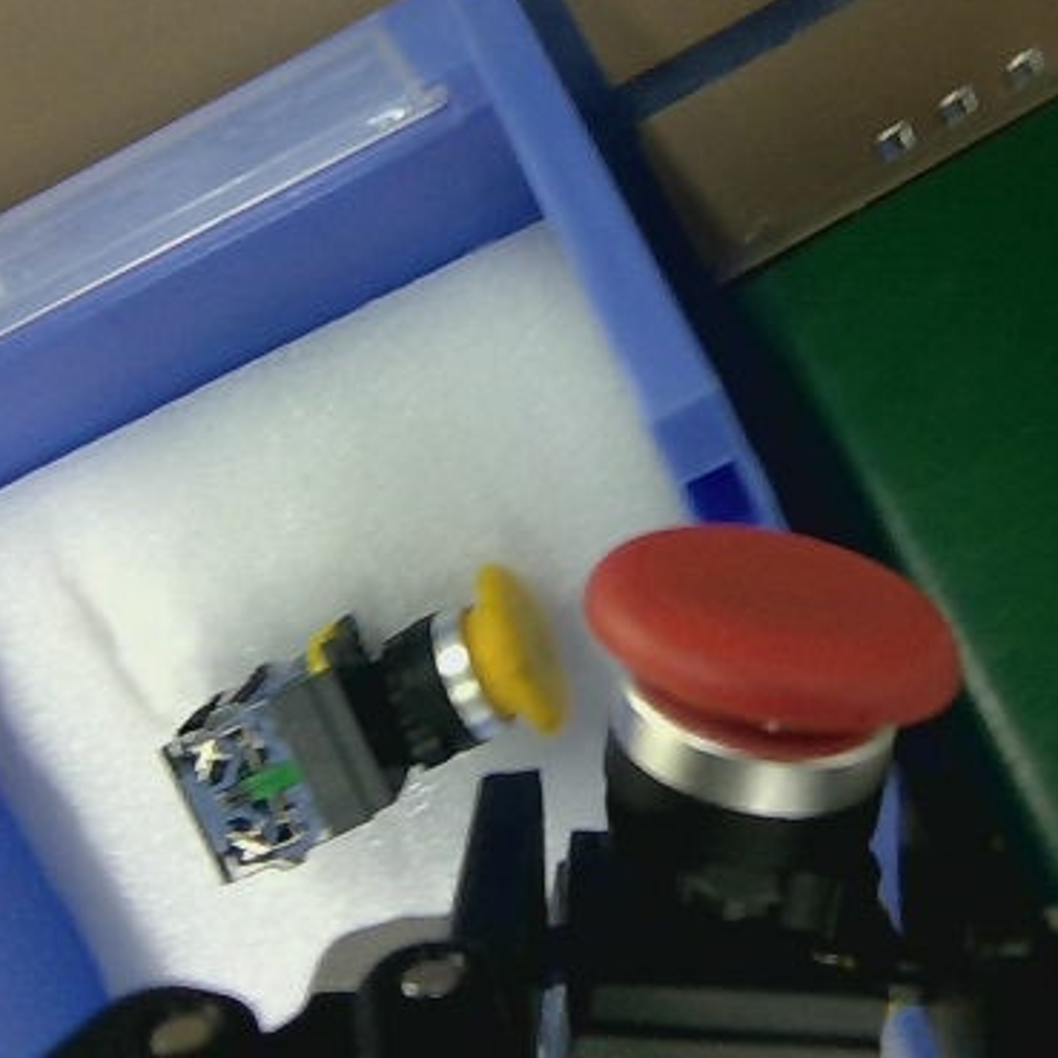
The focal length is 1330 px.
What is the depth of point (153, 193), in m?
0.261
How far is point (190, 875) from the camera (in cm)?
31.3
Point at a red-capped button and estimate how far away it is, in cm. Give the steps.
Location: (744, 626)
Endpoints: (585, 600), (958, 662)
Size in pixels = √((958 - 585)² + (662 - 600)²) = 378 px
True size ≈ 4.1 cm
Depth = focal length · true size / size in pixels = 1330 · 4.1 / 378 = 14.4 cm
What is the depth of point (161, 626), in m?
0.312
